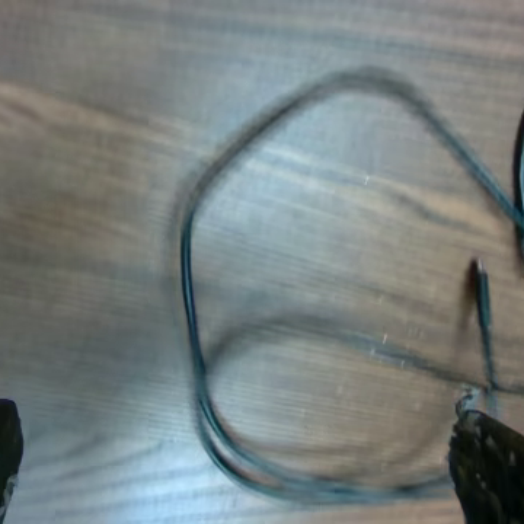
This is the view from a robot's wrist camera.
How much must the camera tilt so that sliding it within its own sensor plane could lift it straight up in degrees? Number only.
75
